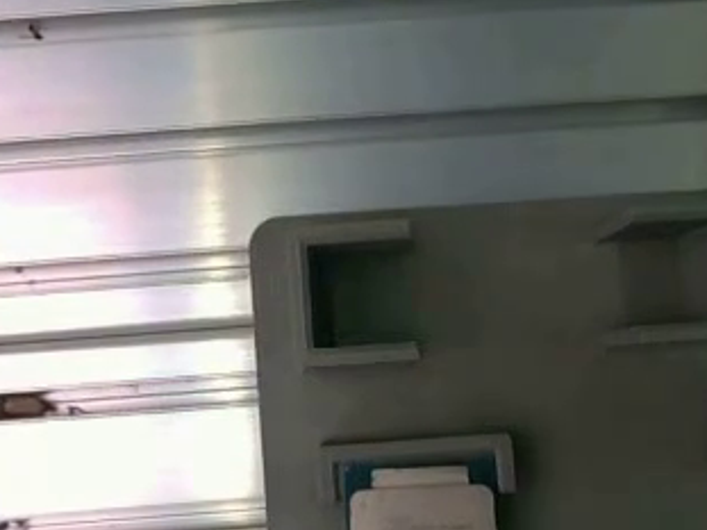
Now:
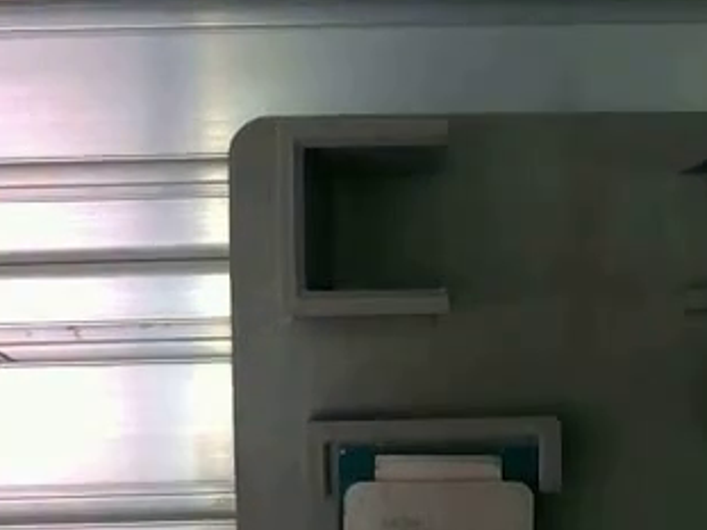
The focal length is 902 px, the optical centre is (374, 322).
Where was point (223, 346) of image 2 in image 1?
[250, 394]
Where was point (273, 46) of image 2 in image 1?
[278, 162]
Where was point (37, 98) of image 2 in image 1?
[100, 211]
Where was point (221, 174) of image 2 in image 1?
[242, 261]
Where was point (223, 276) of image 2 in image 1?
[248, 339]
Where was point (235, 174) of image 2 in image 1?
[255, 261]
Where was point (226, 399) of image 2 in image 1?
[254, 434]
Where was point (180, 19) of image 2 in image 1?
[206, 145]
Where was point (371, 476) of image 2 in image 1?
[369, 485]
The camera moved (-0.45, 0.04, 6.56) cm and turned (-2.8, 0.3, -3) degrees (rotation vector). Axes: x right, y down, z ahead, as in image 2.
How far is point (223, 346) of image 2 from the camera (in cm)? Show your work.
In image 1: (250, 394)
Lens distortion: small
Corrected for the turn = (250, 394) rotated by (2.8, -0.3, 3) degrees = (243, 343)
Parallax in x = 243 - 223 = 20 px
Pixels from centre = 243 - 374 = -131 px
Depth = (focal length * move right - pixels from centre * move ahead) / parallax = (902 * (-0.45) - (-131) * 6.56) / 20 = (-405.9 - (-859.36)) / 20 = 453.46 / 20 = 22.7 cm
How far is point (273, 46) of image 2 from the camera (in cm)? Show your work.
In image 1: (278, 162)
Lens distortion: small
Corrected for the turn = (278, 162) rotated by (2.8, -0.3, 3) degrees = (282, 111)
Parallax in y = 111 - 46 = 65 px
Pixels from centre = 111 - 322 = -211 px
Depth = (focal length * move down - pixels from centre * move ahead) / parallax = (902 * 0.04 - (-211) * 6.56) / 65 = (36.08 - (-1384.16)) / 65 = 1420.24 / 65 = 21.8 cm
